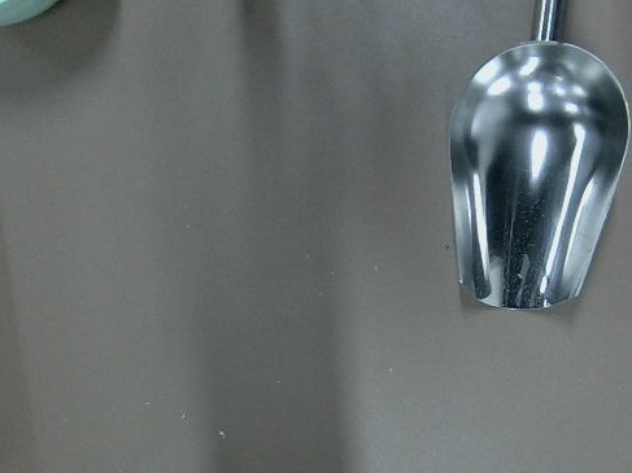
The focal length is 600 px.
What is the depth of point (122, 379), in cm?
37.8
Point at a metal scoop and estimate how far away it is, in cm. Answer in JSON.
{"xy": [541, 115], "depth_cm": 32.4}
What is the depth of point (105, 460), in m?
0.380
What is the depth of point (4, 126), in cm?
38.0
